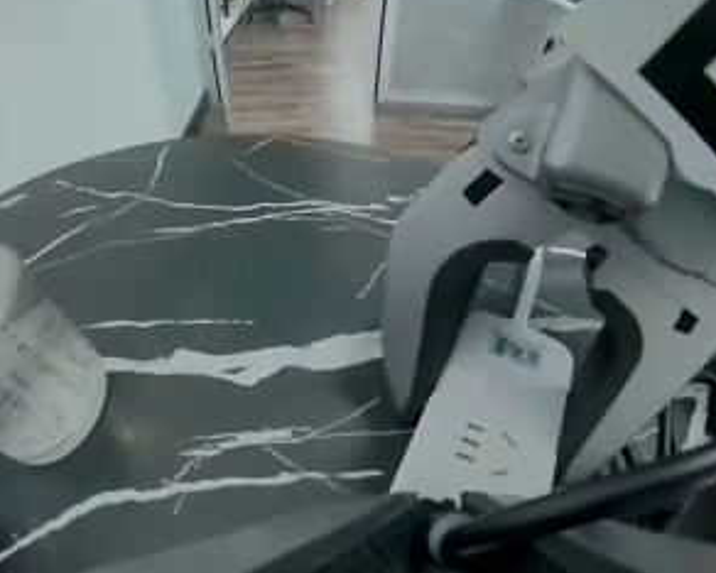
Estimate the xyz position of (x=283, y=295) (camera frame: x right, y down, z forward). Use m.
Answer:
(-0.041, 0.004, 0.205)

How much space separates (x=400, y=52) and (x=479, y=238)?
2172 millimetres

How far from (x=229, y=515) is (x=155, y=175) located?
0.837 ft

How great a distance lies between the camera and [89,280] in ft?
0.687

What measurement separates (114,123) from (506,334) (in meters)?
1.187

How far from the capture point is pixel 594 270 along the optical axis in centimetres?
9.6

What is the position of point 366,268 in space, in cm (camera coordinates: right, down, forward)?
(0.5, -1.1, 22.0)

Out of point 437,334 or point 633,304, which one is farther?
point 437,334

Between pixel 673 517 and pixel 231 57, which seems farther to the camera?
pixel 231 57

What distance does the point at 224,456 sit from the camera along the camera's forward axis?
0.480 feet

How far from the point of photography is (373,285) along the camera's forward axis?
211 millimetres

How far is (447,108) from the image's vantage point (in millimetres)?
2040

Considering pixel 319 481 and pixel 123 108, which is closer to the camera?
pixel 319 481

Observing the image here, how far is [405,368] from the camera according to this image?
13.8 centimetres

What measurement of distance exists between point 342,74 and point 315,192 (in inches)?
94.60

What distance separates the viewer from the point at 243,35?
2.836 m

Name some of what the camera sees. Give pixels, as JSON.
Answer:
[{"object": "black plug", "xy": [452, 535]}]

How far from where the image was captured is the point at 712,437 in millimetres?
141
